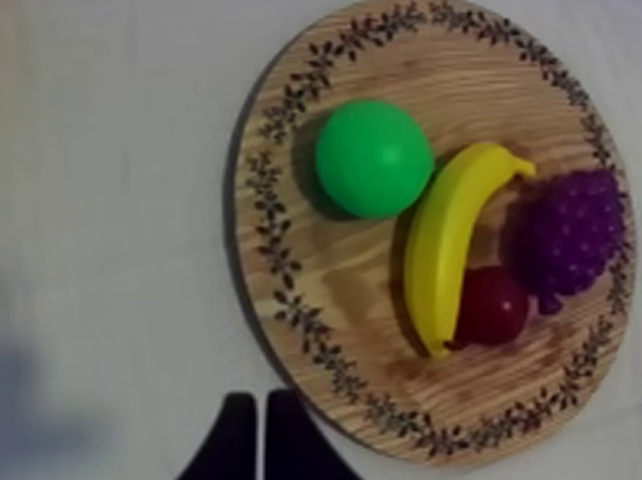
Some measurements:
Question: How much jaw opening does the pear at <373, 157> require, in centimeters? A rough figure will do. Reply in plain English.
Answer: A gripper closing on the pear at <373, 157> needs an opening of about 7 cm.

